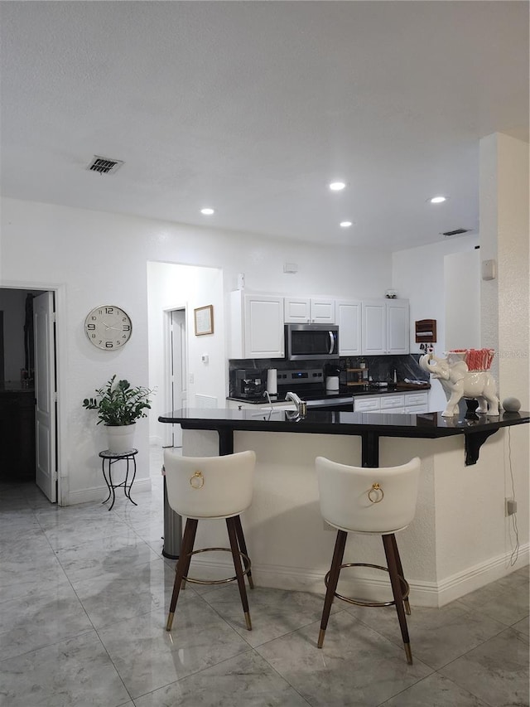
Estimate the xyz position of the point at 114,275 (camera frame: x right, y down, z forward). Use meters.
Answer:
(-1.47, -0.76, 4.72)

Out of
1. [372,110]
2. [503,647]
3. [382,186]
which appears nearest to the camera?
[503,647]

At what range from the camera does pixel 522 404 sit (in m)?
3.17

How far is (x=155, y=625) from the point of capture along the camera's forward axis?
248cm

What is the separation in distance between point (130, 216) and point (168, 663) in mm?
3901

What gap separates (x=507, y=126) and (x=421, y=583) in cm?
275

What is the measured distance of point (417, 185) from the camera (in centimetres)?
404

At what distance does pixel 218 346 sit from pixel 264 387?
737 millimetres

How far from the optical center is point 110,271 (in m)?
4.70

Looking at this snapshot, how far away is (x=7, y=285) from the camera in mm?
4184

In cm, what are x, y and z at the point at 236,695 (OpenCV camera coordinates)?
(-12, 139, 197)

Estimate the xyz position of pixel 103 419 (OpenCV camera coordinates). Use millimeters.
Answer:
(-1504, 619, 4504)

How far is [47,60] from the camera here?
2.24 metres

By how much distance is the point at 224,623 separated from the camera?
8.14 feet

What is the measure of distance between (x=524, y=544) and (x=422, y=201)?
3.00 meters

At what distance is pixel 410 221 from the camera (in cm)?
523

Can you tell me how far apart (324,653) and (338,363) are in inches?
180

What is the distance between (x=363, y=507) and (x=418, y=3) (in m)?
2.09

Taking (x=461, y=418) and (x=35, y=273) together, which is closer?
(x=461, y=418)

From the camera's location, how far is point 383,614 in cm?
256

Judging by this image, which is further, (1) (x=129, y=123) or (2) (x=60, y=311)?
(2) (x=60, y=311)

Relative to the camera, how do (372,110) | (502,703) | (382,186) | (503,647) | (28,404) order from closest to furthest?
(502,703) → (503,647) → (372,110) → (382,186) → (28,404)

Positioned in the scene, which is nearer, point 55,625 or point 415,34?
point 415,34
